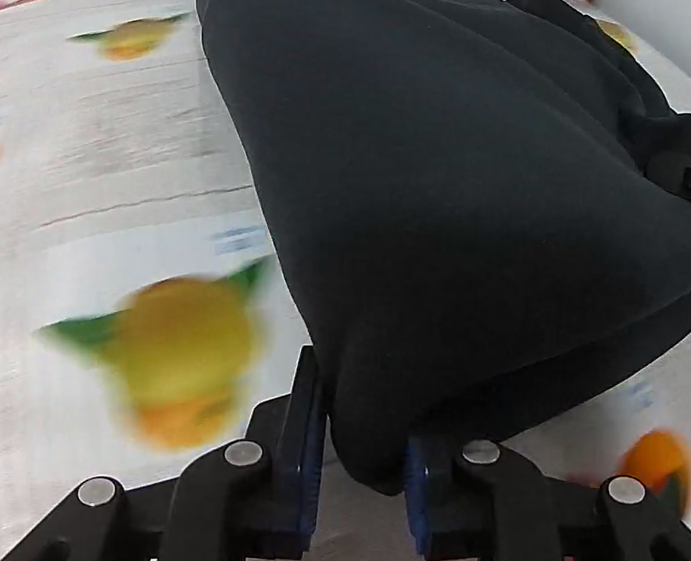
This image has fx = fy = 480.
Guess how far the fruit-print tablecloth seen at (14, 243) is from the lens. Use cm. 16
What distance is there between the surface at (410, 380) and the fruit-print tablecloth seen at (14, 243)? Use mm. 160
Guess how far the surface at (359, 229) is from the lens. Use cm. 12
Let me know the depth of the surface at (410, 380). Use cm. 10
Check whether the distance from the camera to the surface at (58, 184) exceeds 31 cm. no
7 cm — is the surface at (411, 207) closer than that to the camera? no
